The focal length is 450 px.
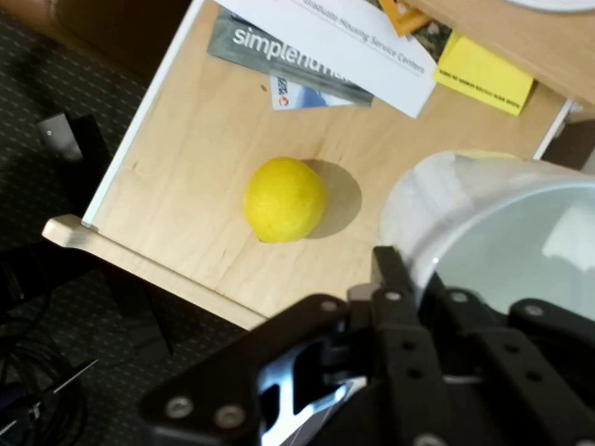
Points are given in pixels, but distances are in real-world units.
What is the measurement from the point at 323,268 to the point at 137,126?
0.700 ft

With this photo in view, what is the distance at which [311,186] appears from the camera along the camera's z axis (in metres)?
0.371

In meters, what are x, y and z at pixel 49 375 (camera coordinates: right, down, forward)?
(-0.308, 0.190, 0.585)

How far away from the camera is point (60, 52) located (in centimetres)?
109.7

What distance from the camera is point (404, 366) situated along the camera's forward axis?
9.0cm

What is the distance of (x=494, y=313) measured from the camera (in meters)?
0.124

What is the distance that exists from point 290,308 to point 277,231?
26.1 cm

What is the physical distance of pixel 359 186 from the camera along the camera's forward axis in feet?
1.396

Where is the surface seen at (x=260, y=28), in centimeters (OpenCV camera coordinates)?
(-3.2, -17.2, 40.5)

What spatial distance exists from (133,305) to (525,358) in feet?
3.808

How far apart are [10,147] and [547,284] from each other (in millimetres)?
1238

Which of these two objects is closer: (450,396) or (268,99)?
(450,396)

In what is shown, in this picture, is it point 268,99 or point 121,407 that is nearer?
point 268,99

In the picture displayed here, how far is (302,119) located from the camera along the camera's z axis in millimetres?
417

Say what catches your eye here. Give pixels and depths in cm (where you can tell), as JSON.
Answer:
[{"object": "lemon", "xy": [283, 199], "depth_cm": 36.7}, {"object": "yellow packet", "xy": [480, 75], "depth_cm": 40.3}, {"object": "open top drawer", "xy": [192, 167], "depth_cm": 42.2}, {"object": "white mug", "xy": [452, 192]}]

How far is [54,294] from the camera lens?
3.750 ft

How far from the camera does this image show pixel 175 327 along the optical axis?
3.918ft

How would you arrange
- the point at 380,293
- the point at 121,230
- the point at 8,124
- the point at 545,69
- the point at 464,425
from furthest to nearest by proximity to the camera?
the point at 8,124 → the point at 121,230 → the point at 545,69 → the point at 380,293 → the point at 464,425
